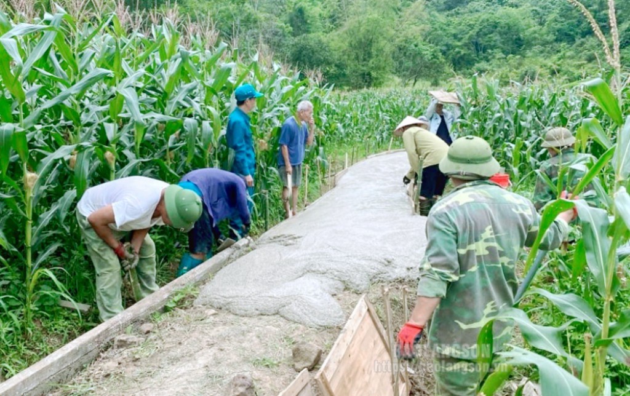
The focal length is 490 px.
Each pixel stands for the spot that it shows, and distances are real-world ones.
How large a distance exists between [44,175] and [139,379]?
1.57 meters

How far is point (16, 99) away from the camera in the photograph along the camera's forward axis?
3186 millimetres

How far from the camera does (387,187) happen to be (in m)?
7.89

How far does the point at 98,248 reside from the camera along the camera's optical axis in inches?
141

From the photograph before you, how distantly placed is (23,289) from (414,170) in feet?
15.2

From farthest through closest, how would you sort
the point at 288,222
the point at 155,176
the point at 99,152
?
the point at 288,222 > the point at 155,176 > the point at 99,152

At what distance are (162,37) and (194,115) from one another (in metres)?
0.82

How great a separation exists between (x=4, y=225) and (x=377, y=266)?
2.81 metres

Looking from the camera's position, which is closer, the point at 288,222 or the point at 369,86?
the point at 288,222

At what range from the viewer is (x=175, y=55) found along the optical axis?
478 cm

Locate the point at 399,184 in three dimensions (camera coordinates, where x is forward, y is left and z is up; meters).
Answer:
(8.20, -1.41, 0.22)

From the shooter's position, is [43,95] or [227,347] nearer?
[227,347]

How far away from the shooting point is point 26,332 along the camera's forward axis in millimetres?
3393

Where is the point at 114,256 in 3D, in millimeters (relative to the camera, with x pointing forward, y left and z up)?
(3658, 1489, -436)

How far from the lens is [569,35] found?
38688mm

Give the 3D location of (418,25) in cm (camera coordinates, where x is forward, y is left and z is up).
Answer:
(4638, -974, 1622)

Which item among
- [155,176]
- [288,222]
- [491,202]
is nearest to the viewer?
[491,202]

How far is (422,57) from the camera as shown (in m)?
41.1

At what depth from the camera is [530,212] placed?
2.30 metres

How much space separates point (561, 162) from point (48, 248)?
4129 mm

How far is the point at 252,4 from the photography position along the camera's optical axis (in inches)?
1555

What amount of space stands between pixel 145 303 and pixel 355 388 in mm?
1779

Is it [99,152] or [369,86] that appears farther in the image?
[369,86]
